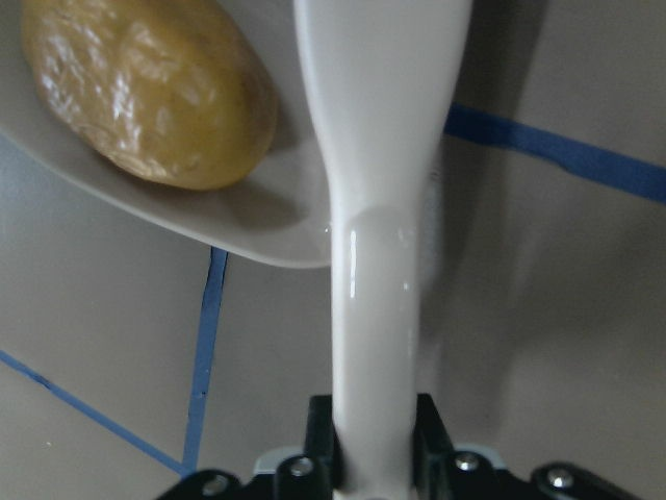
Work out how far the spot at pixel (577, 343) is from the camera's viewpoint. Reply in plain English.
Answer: The range from the camera to the spot at pixel (577, 343) is 17.0 cm.
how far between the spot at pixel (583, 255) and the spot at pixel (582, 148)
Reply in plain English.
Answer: The real-world distance between the spot at pixel (583, 255) and the spot at pixel (582, 148) is approximately 3.5 cm.
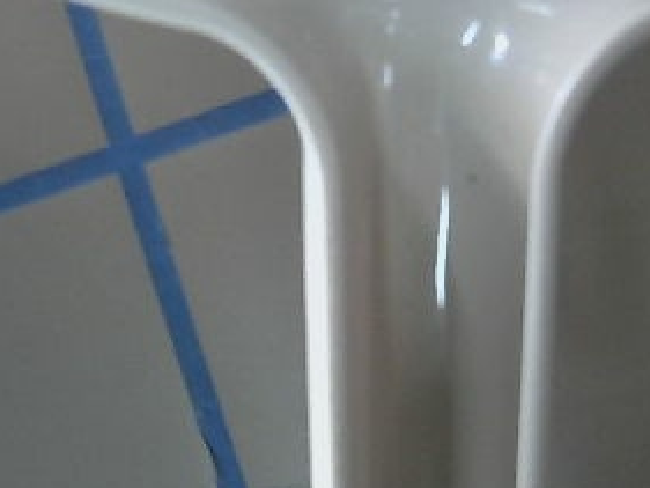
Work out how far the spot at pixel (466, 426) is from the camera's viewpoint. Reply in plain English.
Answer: The range from the camera to the spot at pixel (466, 426) is 14.1 cm.
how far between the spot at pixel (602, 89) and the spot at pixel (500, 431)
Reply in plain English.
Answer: The real-world distance between the spot at pixel (602, 89) and the spot at pixel (500, 431) is approximately 22.5 cm.
